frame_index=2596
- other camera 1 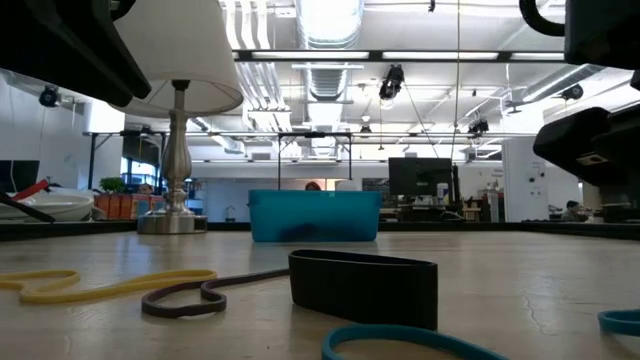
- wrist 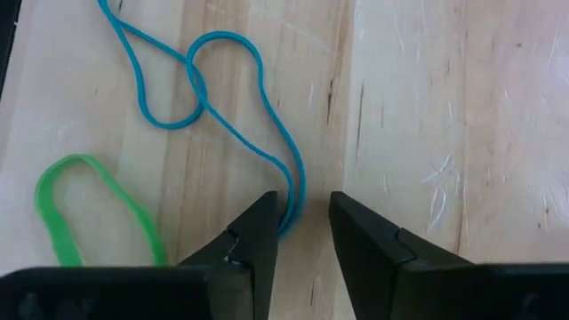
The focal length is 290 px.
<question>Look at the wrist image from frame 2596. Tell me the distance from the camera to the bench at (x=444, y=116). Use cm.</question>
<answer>The range from the camera to the bench at (x=444, y=116) is 9.0 centimeters.</answer>
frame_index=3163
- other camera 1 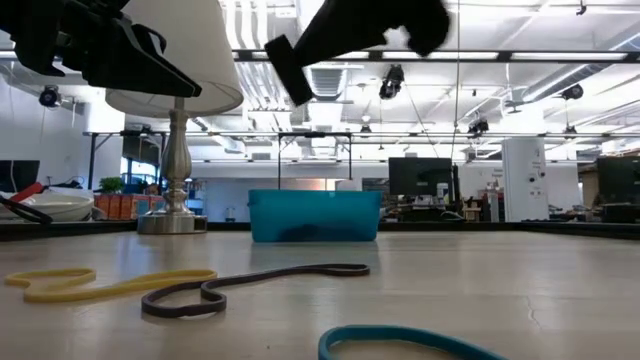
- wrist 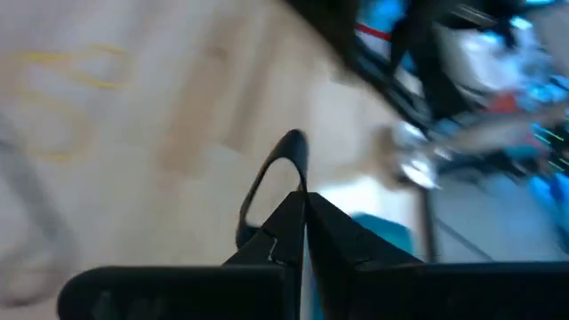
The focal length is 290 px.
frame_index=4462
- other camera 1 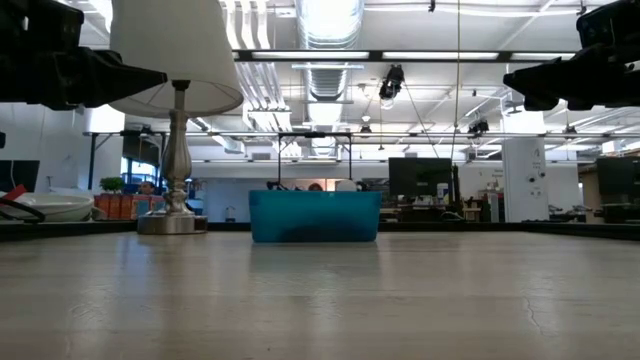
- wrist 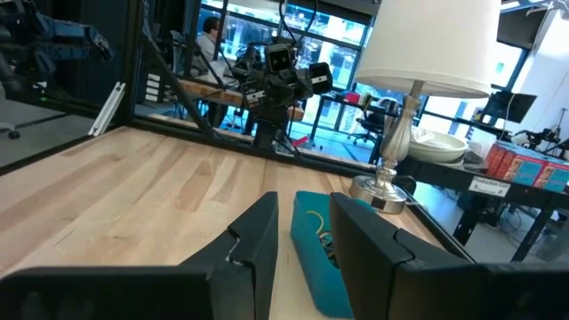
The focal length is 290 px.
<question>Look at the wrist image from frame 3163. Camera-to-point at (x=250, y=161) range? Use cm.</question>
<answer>Along the camera's viewing axis, the point at (x=250, y=161) is 30.2 centimeters out.</answer>
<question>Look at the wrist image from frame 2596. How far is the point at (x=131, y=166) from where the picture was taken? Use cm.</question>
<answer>From the lens, the point at (x=131, y=166) is about 8.6 centimeters away.</answer>
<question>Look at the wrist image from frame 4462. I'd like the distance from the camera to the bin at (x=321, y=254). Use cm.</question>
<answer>The camera depth at the bin at (x=321, y=254) is 31.8 centimeters.</answer>
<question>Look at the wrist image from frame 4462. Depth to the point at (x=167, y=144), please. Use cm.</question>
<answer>Judging by eye, the point at (x=167, y=144) is 68.7 centimeters from the camera.</answer>
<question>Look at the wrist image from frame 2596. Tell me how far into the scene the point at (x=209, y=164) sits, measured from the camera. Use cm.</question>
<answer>The distance between the lens and the point at (x=209, y=164) is 8.5 centimeters.</answer>
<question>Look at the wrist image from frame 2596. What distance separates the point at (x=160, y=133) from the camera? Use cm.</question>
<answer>Along the camera's viewing axis, the point at (x=160, y=133) is 8.6 centimeters out.</answer>
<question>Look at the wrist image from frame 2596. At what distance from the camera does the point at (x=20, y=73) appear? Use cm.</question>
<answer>Looking through the camera, the point at (x=20, y=73) is about 9.0 centimeters away.</answer>
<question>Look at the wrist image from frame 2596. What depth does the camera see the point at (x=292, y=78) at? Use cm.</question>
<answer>The distance between the lens and the point at (x=292, y=78) is 8.8 centimeters.</answer>
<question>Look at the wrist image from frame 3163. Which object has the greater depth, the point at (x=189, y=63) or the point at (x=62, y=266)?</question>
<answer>Of the point at (x=189, y=63) and the point at (x=62, y=266), the one sitting further away is the point at (x=189, y=63).</answer>
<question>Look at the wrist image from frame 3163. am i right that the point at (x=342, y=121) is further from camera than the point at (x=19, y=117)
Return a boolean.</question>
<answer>true</answer>
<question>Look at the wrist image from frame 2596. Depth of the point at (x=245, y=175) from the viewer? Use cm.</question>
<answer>The distance between the lens and the point at (x=245, y=175) is 8.5 centimeters.</answer>
